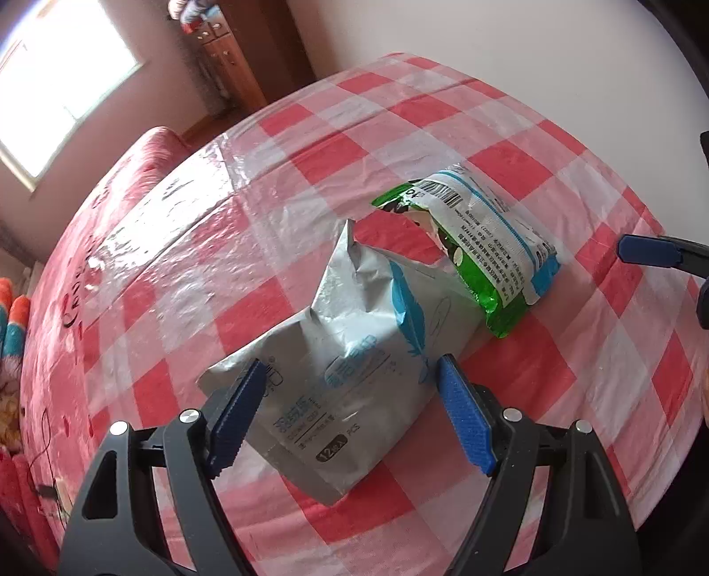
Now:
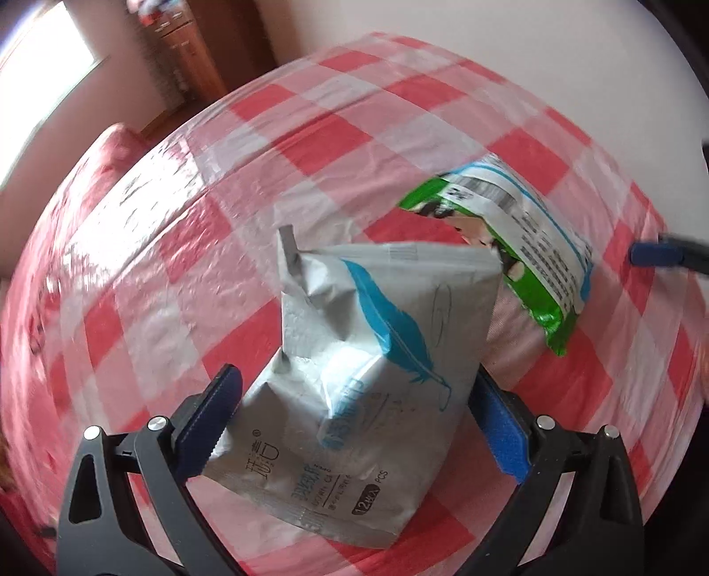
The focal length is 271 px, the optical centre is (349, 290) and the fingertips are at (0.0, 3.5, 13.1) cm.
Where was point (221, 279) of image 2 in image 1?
[237, 261]
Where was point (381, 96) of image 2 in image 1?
[383, 116]
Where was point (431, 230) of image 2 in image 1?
[401, 227]
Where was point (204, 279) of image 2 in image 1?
[225, 261]
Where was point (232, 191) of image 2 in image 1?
[254, 194]
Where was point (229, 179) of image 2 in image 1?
[253, 185]
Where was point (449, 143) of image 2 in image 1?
[434, 156]
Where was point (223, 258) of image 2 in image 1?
[241, 245]
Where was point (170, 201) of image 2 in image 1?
[205, 200]
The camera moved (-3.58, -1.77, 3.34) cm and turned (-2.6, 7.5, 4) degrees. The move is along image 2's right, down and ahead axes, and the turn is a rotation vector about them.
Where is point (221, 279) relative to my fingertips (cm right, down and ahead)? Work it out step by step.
In image 1: (237, 261)
Lens distortion: small
Without the rotation = (237, 261) rotated by (2.6, -7.5, -4) degrees = (190, 256)
Shift in x = 190 − 221 = -31 px
Pixels from centre = 190 − 349 = -159 px
Depth = (focal length × move right − pixels from centre × move ahead) / shift = (271 × (-3.58) − (-159) × 3.34) / (-31) = (-970.18 − (-531.06)) / (-31) = -439.12 / (-31) = 14.2 cm
Right of the camera ≈ -7.3 cm
Down from the camera ≈ -0.6 cm
Offset = (right, down, depth) − fingertips = (-7.3, -0.6, 14.2) − (0.0, 3.5, 13.1) = (-7.3, -4.1, 1.1) cm
Would the fingertips close on that exact spot? no
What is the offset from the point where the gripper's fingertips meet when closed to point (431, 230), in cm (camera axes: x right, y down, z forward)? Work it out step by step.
In image 1: (401, 227)
Lens distortion: small
Without the rotation = (401, 227) rotated by (2.6, -7.5, -4) degrees = (360, 213)
Shift in x = 360 − 431 = -71 px
Pixels from centre = 360 − 349 = 11 px
Depth = (focal length × move right − pixels from centre × move ahead) / shift = (271 × (-3.58) − 11 × 3.34) / (-71) = (-970.18 − 36.74) / (-71) = -1006.92 / (-71) = 14.2 cm
Right of the camera ≈ 4.5 cm
Down from the camera ≈ -3.3 cm
Offset = (right, down, depth) − fingertips = (4.5, -3.3, 14.2) − (0.0, 3.5, 13.1) = (4.5, -6.8, 1.1) cm
Would the fingertips close on that exact spot? no
